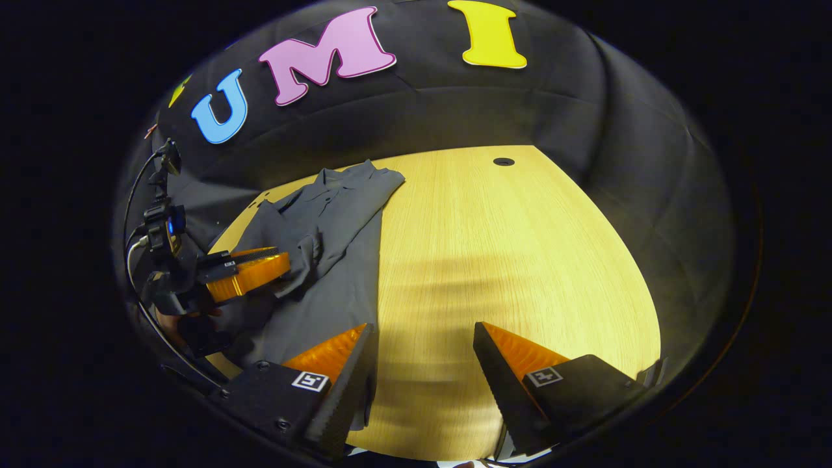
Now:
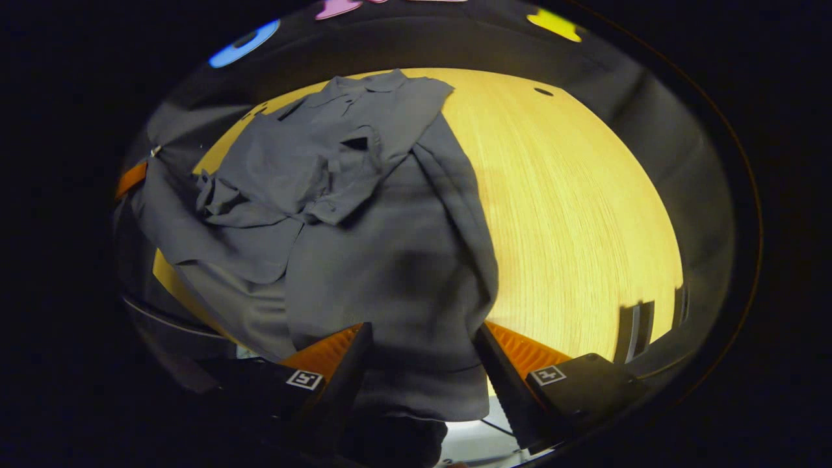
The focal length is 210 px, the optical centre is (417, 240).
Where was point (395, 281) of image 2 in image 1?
hidden
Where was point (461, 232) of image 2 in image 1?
hidden
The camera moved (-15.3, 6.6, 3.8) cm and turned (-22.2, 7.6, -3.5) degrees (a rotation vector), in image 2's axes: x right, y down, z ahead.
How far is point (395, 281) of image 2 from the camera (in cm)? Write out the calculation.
In image 1: hidden, so can't triangulate
Depth ≈ 15.2 cm
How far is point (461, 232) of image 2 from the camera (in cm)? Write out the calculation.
In image 1: hidden, so can't triangulate
Depth ≈ 16.3 cm
